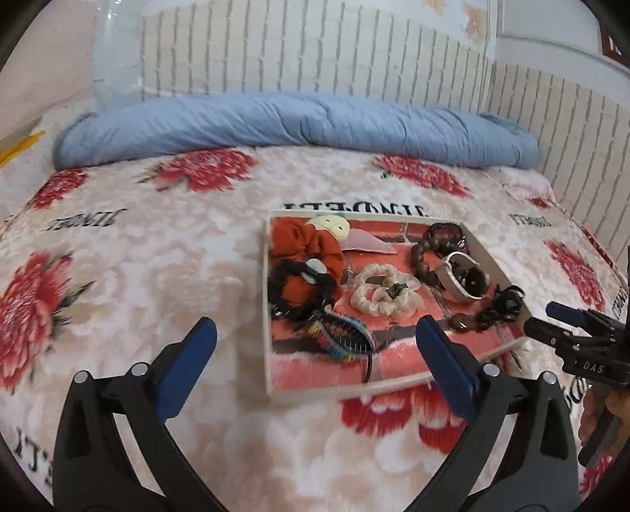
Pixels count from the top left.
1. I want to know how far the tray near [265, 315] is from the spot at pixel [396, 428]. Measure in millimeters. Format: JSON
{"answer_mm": 150}
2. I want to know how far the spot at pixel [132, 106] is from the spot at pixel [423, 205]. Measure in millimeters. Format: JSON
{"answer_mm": 969}
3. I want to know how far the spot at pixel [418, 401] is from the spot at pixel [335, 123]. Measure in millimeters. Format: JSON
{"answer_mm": 690}
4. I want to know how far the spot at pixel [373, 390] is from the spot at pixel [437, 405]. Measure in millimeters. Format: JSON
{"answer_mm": 78}
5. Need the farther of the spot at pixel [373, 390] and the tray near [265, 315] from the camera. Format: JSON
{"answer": "tray near [265, 315]"}
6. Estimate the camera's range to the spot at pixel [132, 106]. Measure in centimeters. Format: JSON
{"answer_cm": 56.3}
